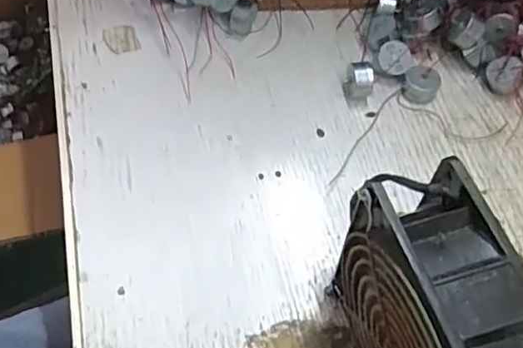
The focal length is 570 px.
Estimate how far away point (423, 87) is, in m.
0.394
